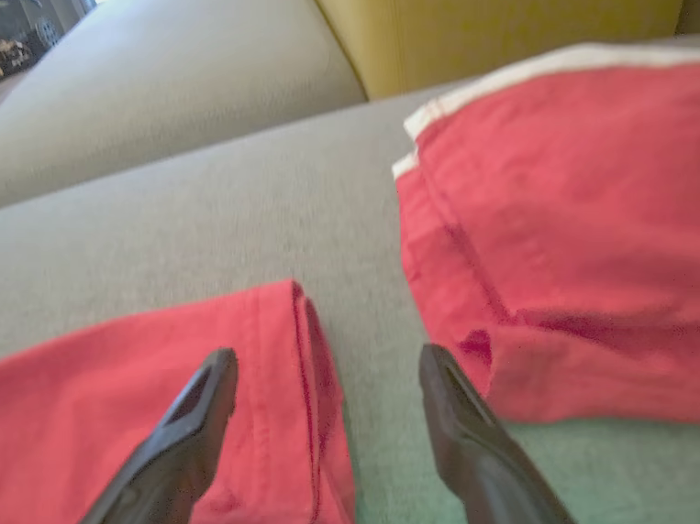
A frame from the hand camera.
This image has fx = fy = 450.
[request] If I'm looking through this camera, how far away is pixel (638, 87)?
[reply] 18.4cm
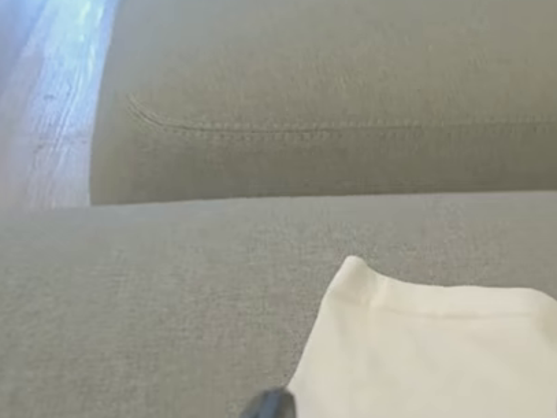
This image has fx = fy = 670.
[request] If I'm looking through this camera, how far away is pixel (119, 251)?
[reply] 29.9cm
